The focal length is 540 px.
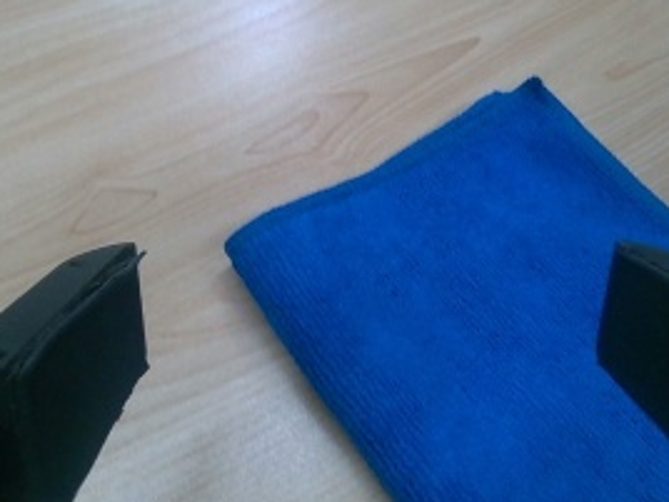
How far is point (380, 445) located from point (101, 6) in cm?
22.6

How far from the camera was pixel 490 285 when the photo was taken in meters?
0.181

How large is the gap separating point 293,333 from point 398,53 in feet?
0.499

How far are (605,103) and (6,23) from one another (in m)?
0.270

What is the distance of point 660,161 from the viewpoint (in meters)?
0.231

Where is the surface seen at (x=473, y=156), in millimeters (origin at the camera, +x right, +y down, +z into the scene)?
(53, -37, 210)

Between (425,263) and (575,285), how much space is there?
0.053 meters

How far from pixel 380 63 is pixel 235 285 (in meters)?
0.128

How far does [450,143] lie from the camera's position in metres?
0.210

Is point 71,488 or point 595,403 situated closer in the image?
point 71,488

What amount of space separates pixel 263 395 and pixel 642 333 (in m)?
0.104

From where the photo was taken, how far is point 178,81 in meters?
0.223

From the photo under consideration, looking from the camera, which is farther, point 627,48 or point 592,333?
point 627,48

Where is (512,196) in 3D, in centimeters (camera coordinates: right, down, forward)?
(6.6, -2.1, 20.4)

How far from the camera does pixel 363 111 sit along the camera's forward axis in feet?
0.742

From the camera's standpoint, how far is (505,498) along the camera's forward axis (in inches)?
5.85

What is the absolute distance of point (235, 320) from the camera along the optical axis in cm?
17.0

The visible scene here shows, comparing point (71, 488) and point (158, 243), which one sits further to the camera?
point (158, 243)

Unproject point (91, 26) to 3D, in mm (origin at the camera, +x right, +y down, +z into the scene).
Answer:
(-109, -101, 235)

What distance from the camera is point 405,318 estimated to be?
0.167m

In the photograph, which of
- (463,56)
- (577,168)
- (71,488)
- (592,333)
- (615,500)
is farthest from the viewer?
(463,56)

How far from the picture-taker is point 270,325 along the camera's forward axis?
0.170 metres

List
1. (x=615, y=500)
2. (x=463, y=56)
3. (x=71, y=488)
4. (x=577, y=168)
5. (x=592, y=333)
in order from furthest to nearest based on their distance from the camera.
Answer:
(x=463, y=56) → (x=577, y=168) → (x=592, y=333) → (x=615, y=500) → (x=71, y=488)
